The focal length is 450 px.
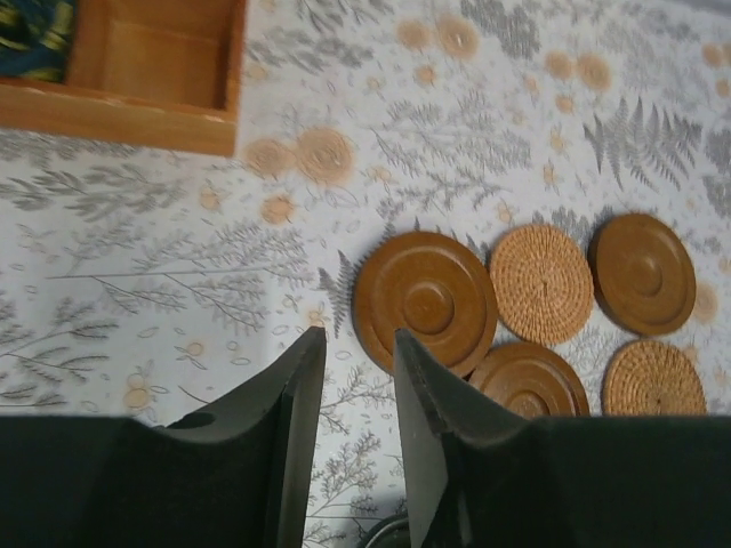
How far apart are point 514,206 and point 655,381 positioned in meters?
0.19

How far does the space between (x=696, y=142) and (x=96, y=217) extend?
0.54m

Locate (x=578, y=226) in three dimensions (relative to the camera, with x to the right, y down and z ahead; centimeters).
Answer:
(18.1, -4.6, 38.1)

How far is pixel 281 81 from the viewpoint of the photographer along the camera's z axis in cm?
32.8

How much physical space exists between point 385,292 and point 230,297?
10.3cm

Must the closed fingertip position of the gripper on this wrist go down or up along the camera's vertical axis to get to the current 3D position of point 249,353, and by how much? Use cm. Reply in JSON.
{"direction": "down", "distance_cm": 2.8}

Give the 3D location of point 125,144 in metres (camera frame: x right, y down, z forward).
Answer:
(-0.158, -0.088, 0.286)

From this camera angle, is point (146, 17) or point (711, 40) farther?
point (711, 40)

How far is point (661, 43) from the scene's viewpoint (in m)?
0.46

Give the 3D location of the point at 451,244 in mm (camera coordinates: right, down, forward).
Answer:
(61, -26, 327)

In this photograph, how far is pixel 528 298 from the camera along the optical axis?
34.4cm

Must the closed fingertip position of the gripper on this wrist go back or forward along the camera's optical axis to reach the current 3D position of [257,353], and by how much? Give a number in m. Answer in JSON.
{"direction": "forward", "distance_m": 0.135}

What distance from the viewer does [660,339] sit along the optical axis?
0.38 metres

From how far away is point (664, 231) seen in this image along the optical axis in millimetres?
396

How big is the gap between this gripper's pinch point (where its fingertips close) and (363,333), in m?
0.15

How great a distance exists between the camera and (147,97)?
0.963ft

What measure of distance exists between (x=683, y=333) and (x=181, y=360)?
414 millimetres

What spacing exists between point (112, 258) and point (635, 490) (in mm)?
299

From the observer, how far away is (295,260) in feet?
1.00

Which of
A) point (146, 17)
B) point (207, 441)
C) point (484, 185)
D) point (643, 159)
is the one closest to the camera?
point (207, 441)

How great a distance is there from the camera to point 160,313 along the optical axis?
0.894ft

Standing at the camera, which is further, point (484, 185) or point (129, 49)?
point (484, 185)

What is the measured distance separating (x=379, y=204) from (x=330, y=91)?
0.10 metres

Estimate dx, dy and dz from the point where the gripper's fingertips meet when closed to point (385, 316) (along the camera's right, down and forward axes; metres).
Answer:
(0.015, 0.006, 0.155)

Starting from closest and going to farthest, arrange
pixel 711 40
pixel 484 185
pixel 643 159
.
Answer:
1. pixel 484 185
2. pixel 643 159
3. pixel 711 40

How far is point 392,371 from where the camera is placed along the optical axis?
0.30 m

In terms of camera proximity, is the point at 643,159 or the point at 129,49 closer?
the point at 129,49
